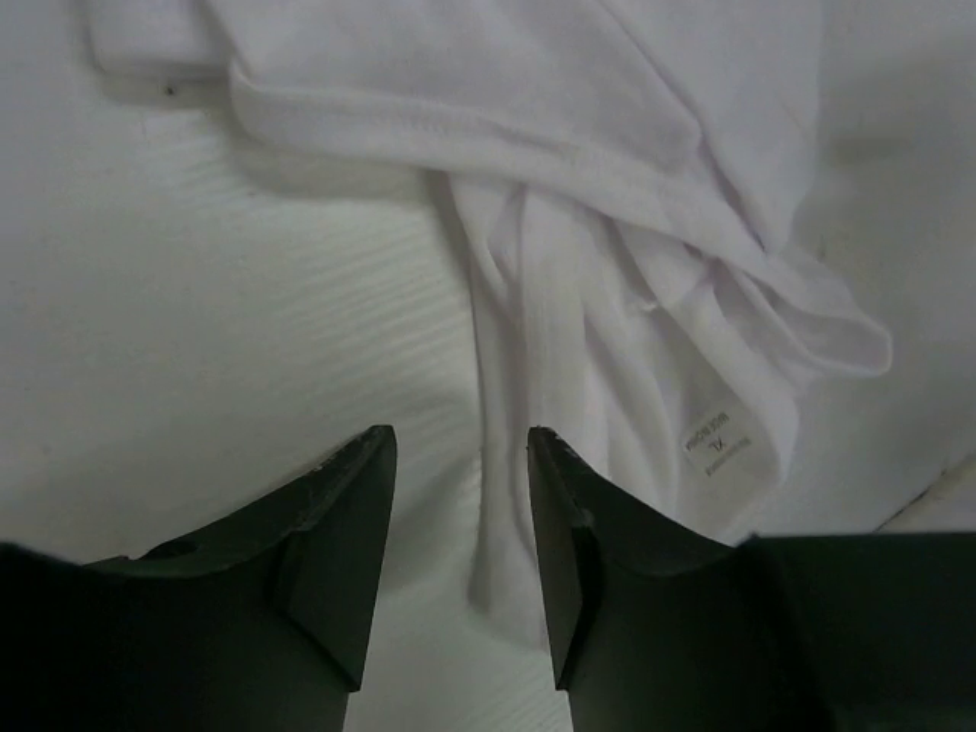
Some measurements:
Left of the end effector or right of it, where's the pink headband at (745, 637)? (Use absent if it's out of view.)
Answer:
absent
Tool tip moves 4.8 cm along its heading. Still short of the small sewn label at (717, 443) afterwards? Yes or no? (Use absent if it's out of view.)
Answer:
no
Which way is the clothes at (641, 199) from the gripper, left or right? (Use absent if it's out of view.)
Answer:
right
